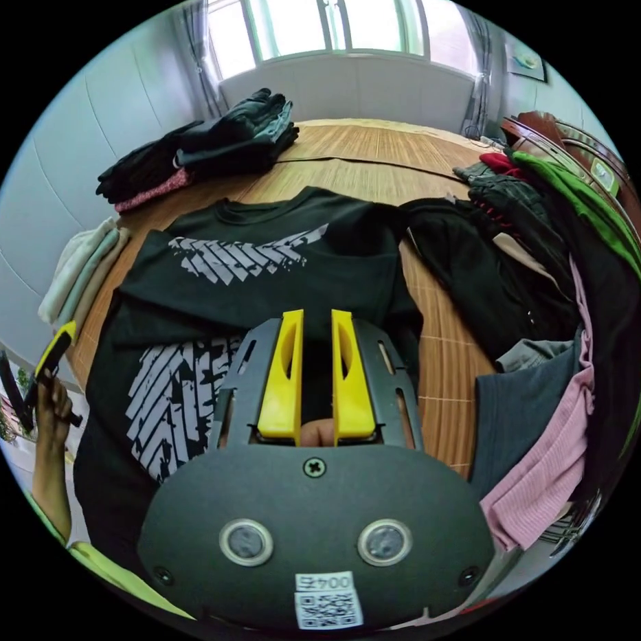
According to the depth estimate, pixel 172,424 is 18.2 centimetres from the camera.
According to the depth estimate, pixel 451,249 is 24.1 centimetres from the camera.
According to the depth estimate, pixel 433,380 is 18.9 centimetres from the camera.
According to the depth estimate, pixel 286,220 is 31.9 centimetres from the camera.
